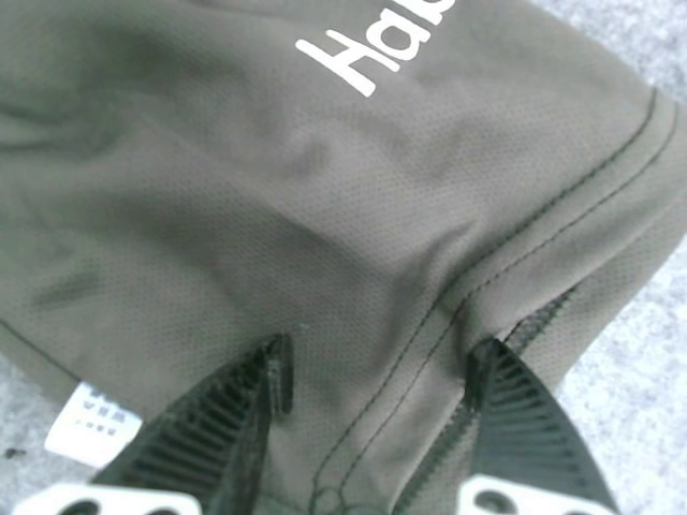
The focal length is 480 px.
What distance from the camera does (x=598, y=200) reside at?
14.0cm

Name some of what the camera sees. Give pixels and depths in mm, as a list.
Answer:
- shirt (268,193): 132 mm
- white label (91,416): 136 mm

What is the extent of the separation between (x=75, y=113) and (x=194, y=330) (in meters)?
0.072

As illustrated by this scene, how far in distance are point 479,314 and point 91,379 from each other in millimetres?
110

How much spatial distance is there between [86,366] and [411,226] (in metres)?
0.099

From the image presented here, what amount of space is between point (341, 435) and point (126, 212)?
87 mm

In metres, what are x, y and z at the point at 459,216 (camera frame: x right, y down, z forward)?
(0.031, -0.012, 0.138)

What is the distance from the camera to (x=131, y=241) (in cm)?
13.9

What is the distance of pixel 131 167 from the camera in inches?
5.30

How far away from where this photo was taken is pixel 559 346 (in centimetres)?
14.1

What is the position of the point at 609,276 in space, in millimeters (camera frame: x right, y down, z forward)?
(76, 6, 144)

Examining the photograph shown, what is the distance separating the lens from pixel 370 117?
5.36 inches

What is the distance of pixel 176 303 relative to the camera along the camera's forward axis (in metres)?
0.138

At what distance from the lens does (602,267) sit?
14.4cm

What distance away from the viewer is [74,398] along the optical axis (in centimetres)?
13.6
